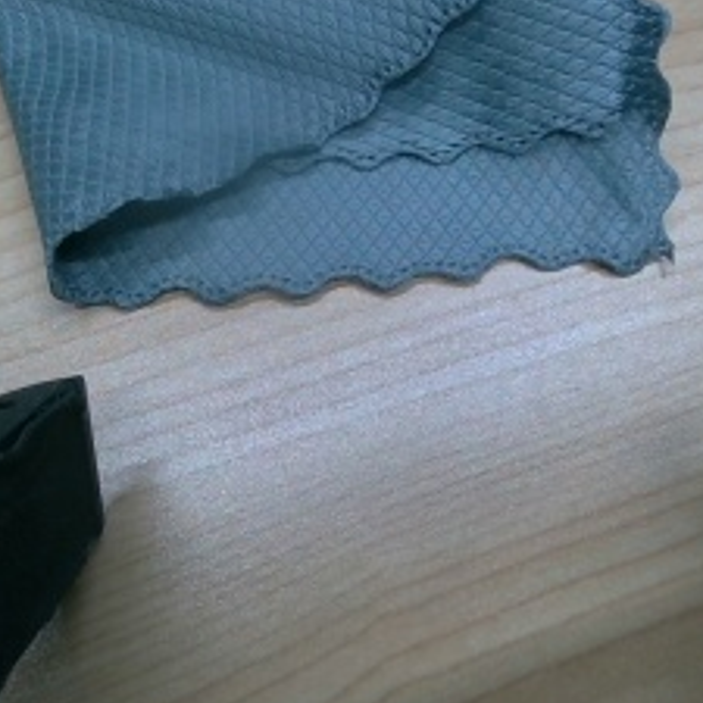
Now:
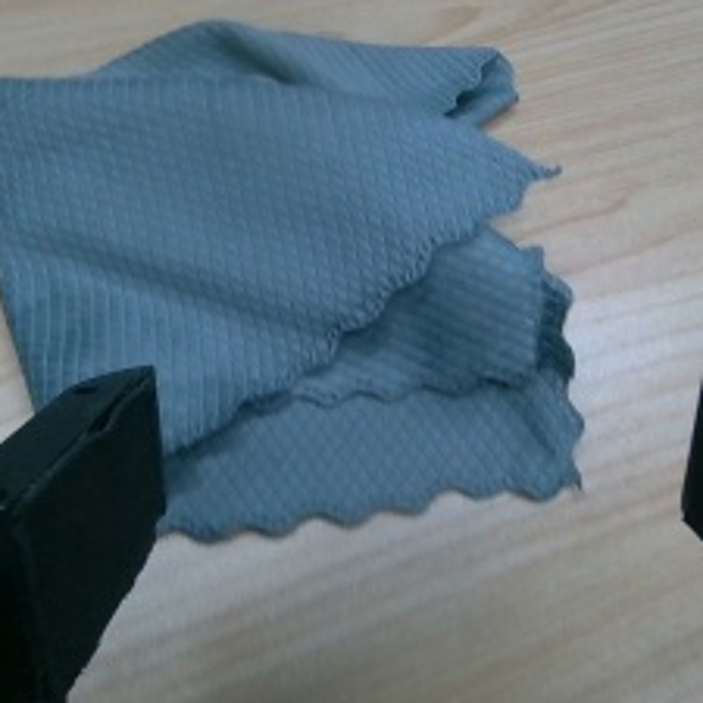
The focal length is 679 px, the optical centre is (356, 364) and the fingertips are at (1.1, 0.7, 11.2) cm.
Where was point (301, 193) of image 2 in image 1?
out of view
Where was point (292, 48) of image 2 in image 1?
out of view
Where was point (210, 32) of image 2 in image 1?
out of view
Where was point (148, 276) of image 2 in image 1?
[159, 25]
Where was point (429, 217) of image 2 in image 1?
out of view
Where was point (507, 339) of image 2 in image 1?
[584, 77]
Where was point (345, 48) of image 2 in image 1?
out of view
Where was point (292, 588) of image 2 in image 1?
[316, 356]
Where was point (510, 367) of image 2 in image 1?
[587, 114]
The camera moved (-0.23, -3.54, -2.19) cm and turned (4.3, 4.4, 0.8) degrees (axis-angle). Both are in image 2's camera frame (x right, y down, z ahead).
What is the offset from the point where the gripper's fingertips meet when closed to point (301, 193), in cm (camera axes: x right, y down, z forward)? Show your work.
Match in image 1: out of view, so can't triangulate
Estimated depth ≈ 15.5 cm
Right of the camera = (x - centre x) · depth / focal length = (301 - 356) · 15.5 / 679 = -1.3 cm
Down from the camera = (y - centre y) · depth / focal length = (193 - 364) · 15.5 / 679 = -3.9 cm
From the fingertips = (right, down, depth) - fingertips = (-1.3, -3.9, 15.5) - (1.1, 0.7, 11.2) = (-2.4, -4.6, 4.3) cm
Between the fingers? no
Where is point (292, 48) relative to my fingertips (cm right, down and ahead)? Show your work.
Match in image 1: out of view, so can't triangulate
Estimated depth ≈ 18.9 cm
Right of the camera = (x - centre x) · depth / focal length = (292 - 356) · 18.9 / 679 = -1.8 cm
Down from the camera = (y - centre y) · depth / focal length = (48 - 364) · 18.9 / 679 = -8.8 cm
From the fingertips = (right, down, depth) - fingertips = (-1.8, -8.8, 18.9) - (1.1, 0.7, 11.2) = (-2.9, -9.5, 7.7) cm
Between the fingers? no
